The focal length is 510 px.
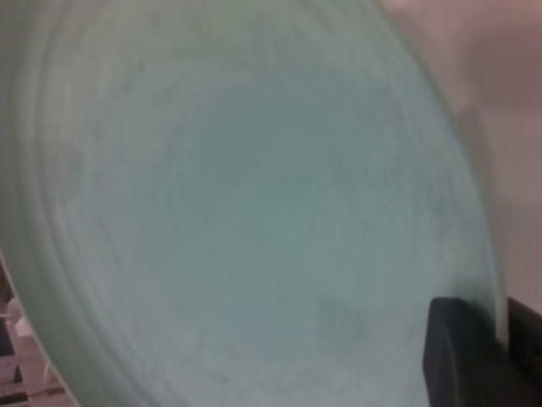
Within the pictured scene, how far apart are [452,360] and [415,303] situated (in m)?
0.051

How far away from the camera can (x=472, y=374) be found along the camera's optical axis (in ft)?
0.299

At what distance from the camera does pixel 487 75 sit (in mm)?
191

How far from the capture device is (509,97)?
184 mm

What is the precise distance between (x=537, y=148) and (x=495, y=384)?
114mm

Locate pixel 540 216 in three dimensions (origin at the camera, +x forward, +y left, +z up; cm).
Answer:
(17.4, -9.2, -0.3)

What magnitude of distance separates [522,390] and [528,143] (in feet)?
0.377

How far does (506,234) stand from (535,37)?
0.223 feet

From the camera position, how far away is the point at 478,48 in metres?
0.193

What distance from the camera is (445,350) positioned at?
101mm

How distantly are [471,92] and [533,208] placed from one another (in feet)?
0.161

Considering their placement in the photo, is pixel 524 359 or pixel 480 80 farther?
pixel 480 80

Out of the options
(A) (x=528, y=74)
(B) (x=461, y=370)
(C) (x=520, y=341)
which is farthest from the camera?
(A) (x=528, y=74)

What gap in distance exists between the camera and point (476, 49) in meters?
0.194

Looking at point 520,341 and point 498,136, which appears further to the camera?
point 498,136

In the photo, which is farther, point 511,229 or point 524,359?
point 511,229

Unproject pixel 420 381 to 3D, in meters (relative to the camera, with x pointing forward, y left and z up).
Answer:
(0.147, -0.043, -0.049)

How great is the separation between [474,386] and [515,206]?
0.111 m

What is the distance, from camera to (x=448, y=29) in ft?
0.668

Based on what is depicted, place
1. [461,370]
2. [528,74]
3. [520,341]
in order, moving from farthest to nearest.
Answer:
[528,74] > [520,341] > [461,370]

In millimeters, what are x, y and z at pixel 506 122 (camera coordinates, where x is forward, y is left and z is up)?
(185, -85, 30)

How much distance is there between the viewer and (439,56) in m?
0.206

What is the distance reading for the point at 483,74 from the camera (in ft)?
0.629
